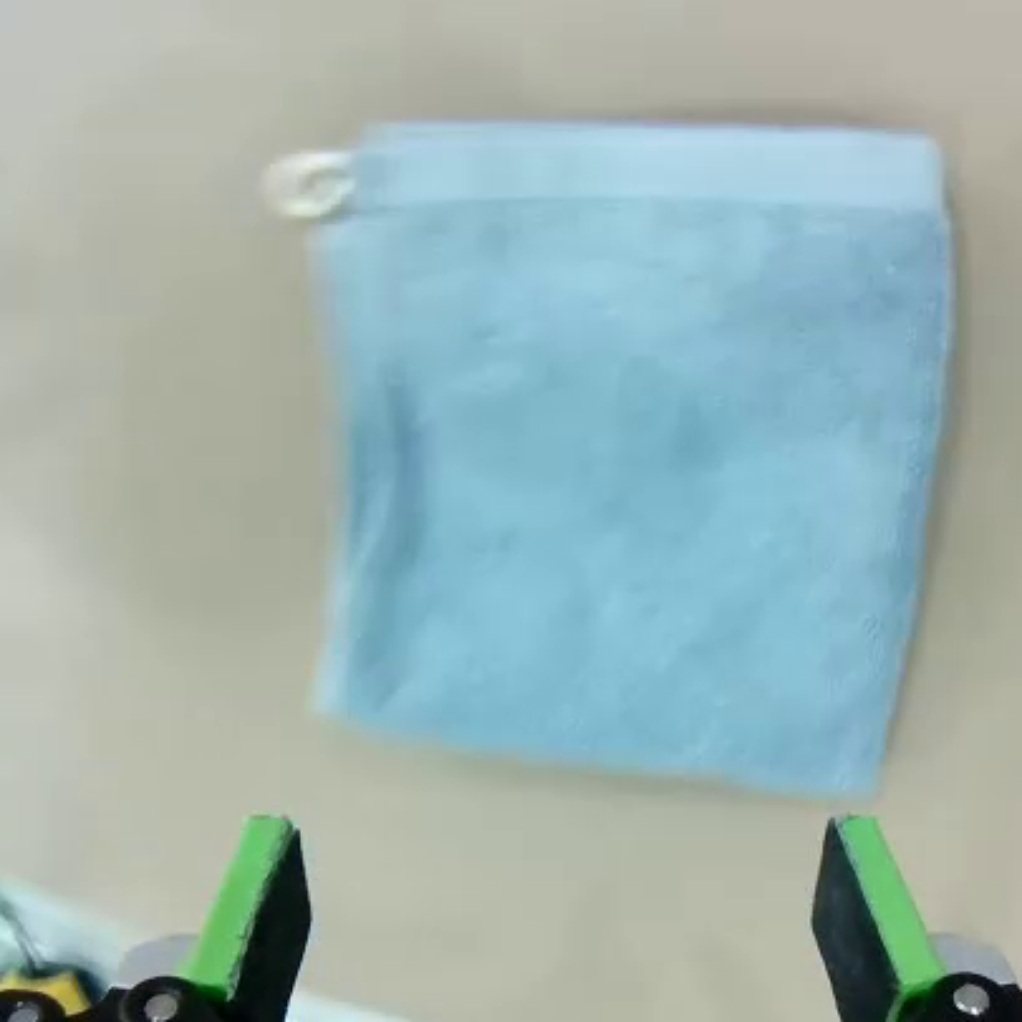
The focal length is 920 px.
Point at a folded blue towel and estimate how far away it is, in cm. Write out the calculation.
Position in the image: (634, 447)
Edges: (592, 768), (612, 125)
Size in pixels = √((612 − 592)² + (768 − 125)²) = 643 px
True size ≈ 18.1 cm
Distance = focal length × true size ÷ size in pixels = 920 × 18.1 ÷ 643 = 25.9 cm
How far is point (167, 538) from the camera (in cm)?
32.7
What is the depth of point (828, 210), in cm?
20.8
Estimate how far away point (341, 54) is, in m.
0.26
